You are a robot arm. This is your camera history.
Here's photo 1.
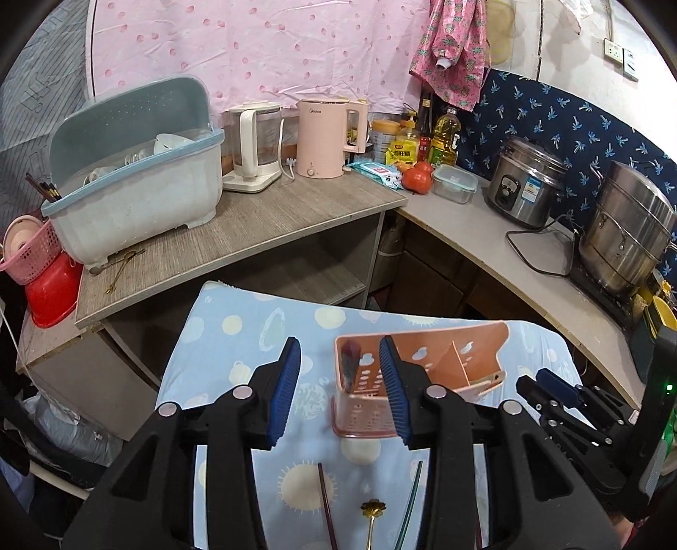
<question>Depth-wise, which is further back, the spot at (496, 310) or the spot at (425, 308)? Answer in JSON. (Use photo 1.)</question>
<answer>{"result": "spot at (425, 308)"}</answer>
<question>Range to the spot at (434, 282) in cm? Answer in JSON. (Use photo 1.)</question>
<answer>{"result_cm": 81.6}</answer>
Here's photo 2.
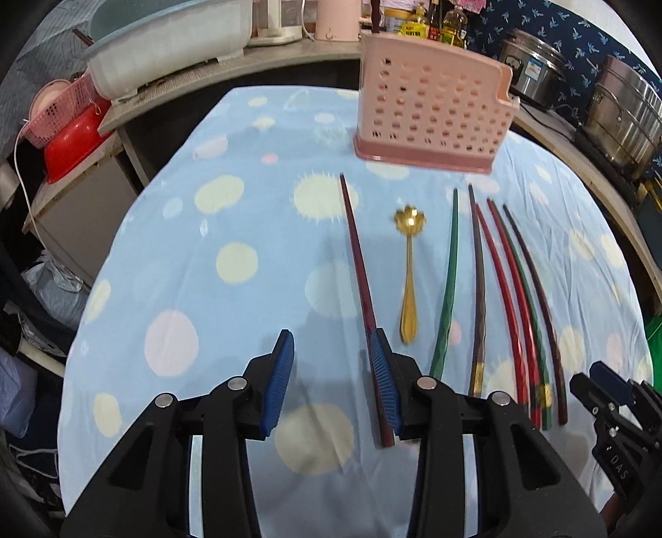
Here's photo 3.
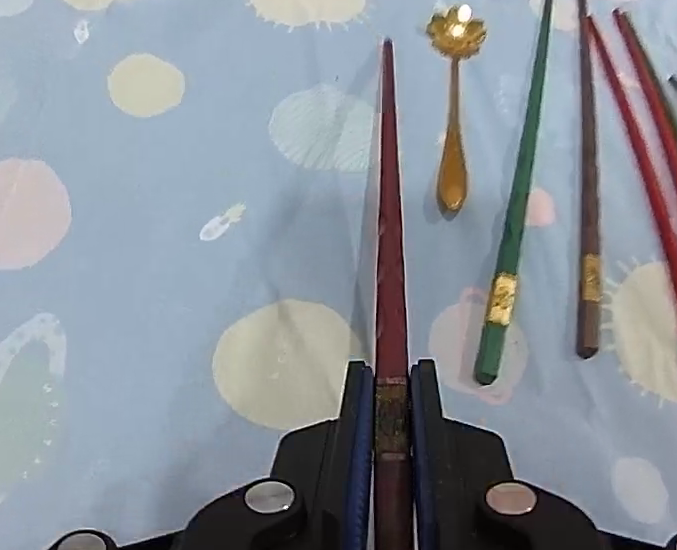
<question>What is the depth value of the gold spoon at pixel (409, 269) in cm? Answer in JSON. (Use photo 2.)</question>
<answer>{"result_cm": 19.1}</answer>
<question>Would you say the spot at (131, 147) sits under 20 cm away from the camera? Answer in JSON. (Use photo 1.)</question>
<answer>{"result": false}</answer>
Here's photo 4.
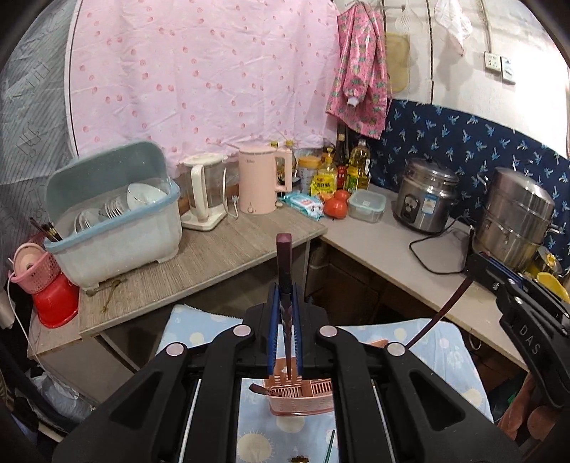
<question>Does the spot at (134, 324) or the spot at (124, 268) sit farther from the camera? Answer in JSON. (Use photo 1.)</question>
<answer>{"result": "spot at (134, 324)"}</answer>
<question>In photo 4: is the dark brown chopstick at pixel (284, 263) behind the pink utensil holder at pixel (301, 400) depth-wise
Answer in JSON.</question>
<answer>{"result": false}</answer>
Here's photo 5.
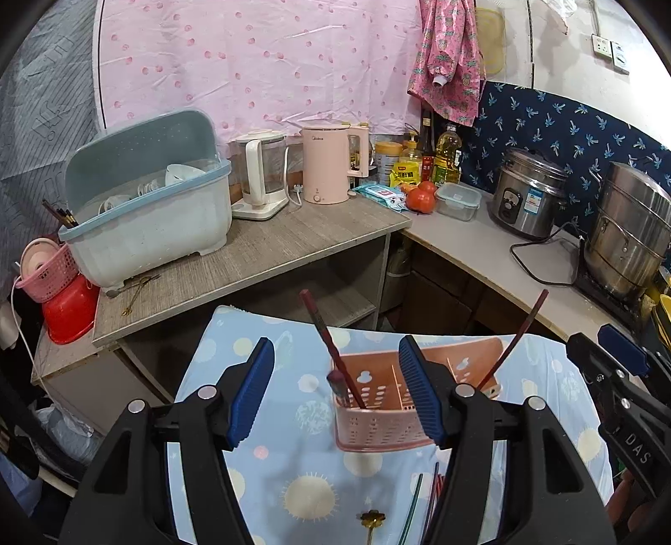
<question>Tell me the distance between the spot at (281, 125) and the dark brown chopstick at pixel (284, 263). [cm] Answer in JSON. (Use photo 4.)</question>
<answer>{"result_cm": 92.5}</answer>
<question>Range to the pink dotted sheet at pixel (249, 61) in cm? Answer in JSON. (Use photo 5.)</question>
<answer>{"result_cm": 52.0}</answer>
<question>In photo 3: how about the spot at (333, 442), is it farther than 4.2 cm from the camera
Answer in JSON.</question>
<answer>{"result": true}</answer>
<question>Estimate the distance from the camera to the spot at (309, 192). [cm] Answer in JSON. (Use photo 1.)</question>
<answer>{"result_cm": 62.6}</answer>
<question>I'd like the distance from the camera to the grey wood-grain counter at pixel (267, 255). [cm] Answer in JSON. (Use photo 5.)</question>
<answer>{"result_cm": 52.9}</answer>
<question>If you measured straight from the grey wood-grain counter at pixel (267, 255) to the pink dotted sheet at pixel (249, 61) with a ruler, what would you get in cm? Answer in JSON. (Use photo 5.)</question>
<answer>{"result_cm": 56.5}</answer>
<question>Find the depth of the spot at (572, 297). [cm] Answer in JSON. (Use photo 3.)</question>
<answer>{"result_cm": 21.3}</answer>
